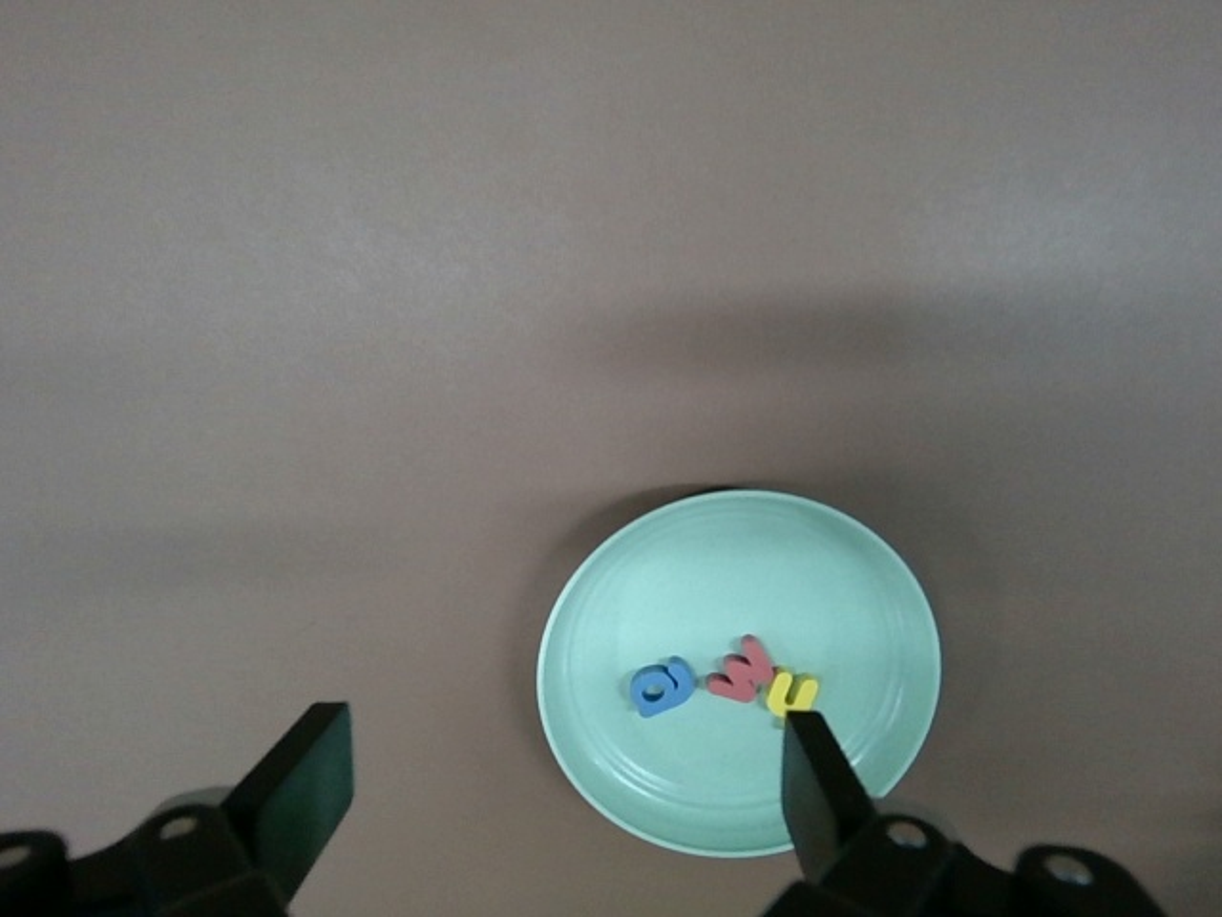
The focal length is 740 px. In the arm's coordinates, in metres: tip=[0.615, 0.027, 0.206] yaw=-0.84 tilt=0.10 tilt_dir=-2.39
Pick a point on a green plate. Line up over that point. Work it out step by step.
Green plate: pixel (715, 568)
Going straight down, the gripper lands at: (595, 513)
Offset right in the image ≈ 0.061 m
Offset up in the image ≈ -0.029 m
Image right, in the arm's axes = (cos(yaw), sin(yaw)) = (cos(-0.84), sin(-0.84)) = (0.667, -0.745)
Image up, in the arm's axes = (-sin(yaw), cos(yaw)) = (0.745, 0.667)
Move = offset right · image right + offset up · image up = 0.061 · (0.667, -0.745) + (-0.029) · (0.745, 0.667) = (0.019, -0.065) m
New position = tip + move = (0.615, 0.027) + (0.019, -0.065) = (0.634, -0.038) m
Distance to move = √(0.019² + (-0.065)²) = 0.068 m
Lined up to begin with (within 0.02 m)? 0.068 ≥ 0.02, so no
